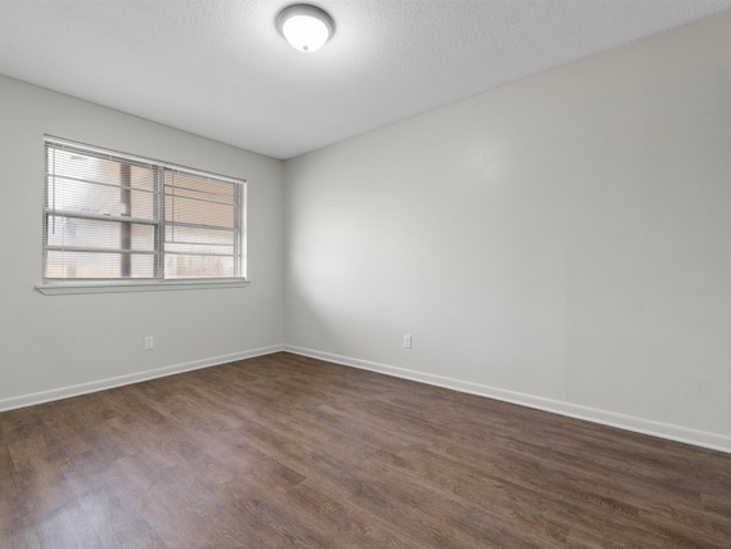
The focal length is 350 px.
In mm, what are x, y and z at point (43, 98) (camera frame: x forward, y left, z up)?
(2712, 2600, 1416)

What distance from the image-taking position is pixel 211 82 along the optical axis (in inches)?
107

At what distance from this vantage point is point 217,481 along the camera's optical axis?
170cm

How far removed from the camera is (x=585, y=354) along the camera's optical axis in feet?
8.33

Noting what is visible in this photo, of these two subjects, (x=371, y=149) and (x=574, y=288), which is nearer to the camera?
(x=574, y=288)

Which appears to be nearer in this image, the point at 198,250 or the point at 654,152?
the point at 654,152

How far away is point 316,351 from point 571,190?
3.08 meters

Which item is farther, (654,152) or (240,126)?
(240,126)

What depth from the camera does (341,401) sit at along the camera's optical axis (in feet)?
9.26

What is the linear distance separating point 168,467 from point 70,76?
2.89 m

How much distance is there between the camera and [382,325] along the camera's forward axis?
3.66 m

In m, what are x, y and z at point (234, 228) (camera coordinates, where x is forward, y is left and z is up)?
(4.22, 1.61, 0.56)

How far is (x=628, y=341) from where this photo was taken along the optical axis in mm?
2393

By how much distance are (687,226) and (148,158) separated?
4329 mm

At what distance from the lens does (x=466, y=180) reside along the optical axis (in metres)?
3.08

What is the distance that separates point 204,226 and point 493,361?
10.8ft

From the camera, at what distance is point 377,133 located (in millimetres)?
3684

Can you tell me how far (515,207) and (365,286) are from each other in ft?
5.49

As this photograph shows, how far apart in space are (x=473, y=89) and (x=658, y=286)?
1.97 metres

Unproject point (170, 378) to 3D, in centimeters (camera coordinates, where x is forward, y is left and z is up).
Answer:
(335, 192, -102)

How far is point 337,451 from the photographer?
202 cm

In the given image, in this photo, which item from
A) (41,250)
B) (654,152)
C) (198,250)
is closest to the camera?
(654,152)

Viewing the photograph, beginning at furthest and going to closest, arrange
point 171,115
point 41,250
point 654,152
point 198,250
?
point 198,250
point 171,115
point 41,250
point 654,152
